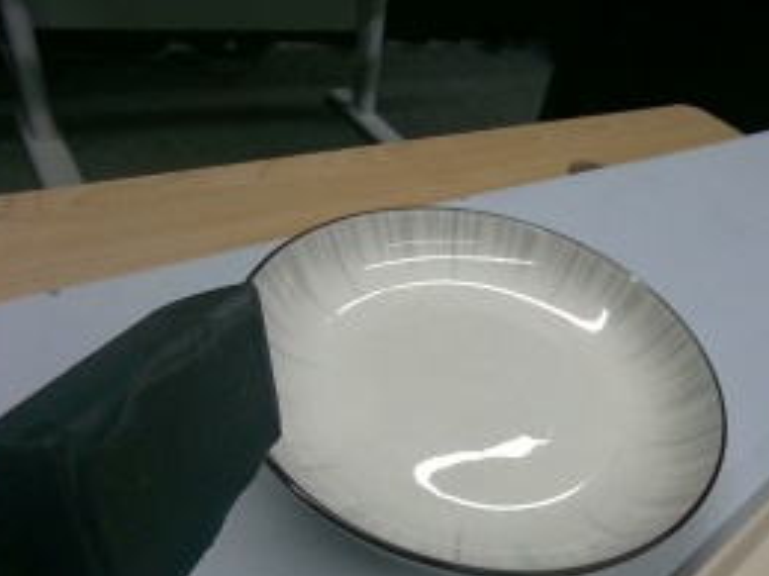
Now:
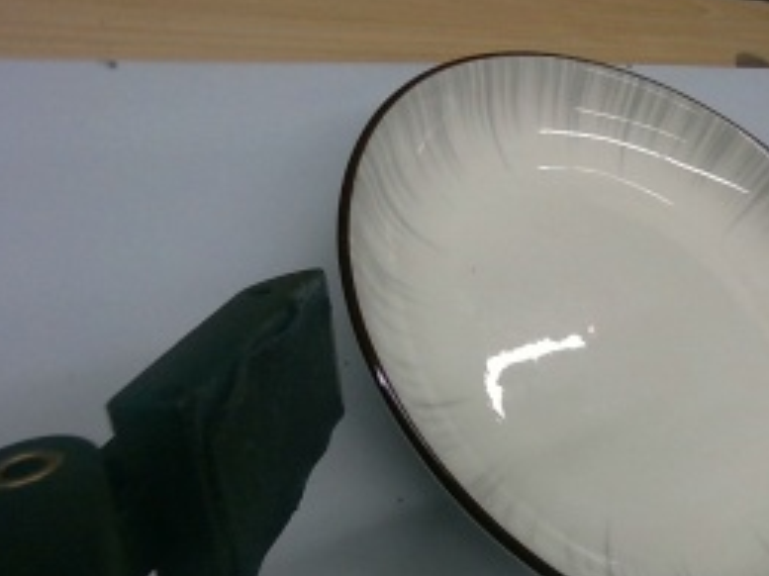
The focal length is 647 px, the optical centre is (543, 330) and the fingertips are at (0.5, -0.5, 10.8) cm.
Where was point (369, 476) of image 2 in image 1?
[268, 529]
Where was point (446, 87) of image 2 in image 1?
[299, 251]
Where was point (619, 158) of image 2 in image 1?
[452, 268]
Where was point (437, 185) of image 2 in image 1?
[304, 319]
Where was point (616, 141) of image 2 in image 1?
[448, 256]
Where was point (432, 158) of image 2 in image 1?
[296, 302]
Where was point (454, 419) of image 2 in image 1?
[330, 476]
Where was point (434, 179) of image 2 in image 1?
[301, 315]
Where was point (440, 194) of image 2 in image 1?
[307, 325]
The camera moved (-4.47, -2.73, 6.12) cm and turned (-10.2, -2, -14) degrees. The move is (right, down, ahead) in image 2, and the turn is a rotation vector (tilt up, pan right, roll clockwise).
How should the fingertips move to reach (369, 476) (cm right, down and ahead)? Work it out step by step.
Same point in image 1: (268, 529)
Lens distortion: small
With the camera's turn undone = (268, 529) rotated by (10.2, 2, 14) degrees = (277, 342)
Shift in y = 342 - 476 = -134 px
Pixels from centre = 342 - 330 = 12 px
Depth = (focal length * move down - pixels from centre * move ahead) / shift = (647 * (-2.73) - 12 * 6.12) / (-134) = (-1766.31 - 73.44) / (-134) = -1839.75 / (-134) = 13.7 cm
Right of the camera = (x - centre x) * depth / focal length = (369 - 543) * 13.7 / 647 = -3.7 cm
Down from the camera = (y - centre y) * depth / focal length = (476 - 330) * 13.7 / 647 = 3.1 cm
From the fingertips = (right, down, depth) - fingertips = (-3.7, 3.1, 13.7) - (0.5, -0.5, 10.8) = (-4.2, 3.6, 2.9) cm
Between the fingers? no
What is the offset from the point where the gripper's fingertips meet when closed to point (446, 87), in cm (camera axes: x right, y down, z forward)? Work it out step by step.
Same point in image 1: (299, 251)
Lens distortion: small
With the camera's turn undone = (299, 251) rotated by (10.2, 2, 14) degrees = (355, 76)
Shift in x = 355 - 446 = -91 px
Pixels from centre = 355 - 543 = -188 px
Depth = (focal length * move right - pixels from centre * move ahead) / shift = (647 * (-4.47) - (-188) * 6.12) / (-91) = (-2892.09 - (-1150.56)) / (-91) = -1741.53 / (-91) = 19.1 cm
Right of the camera = (x - centre x) * depth / focal length = (446 - 543) * 19.1 / 647 = -2.9 cm
Down from the camera = (y - centre y) * depth / focal length = (87 - 330) * 19.1 / 647 = -7.2 cm
From the fingertips = (right, down, depth) - fingertips = (-2.9, -7.2, 19.1) - (0.5, -0.5, 10.8) = (-3.4, -6.7, 8.3) cm
Between the fingers? no
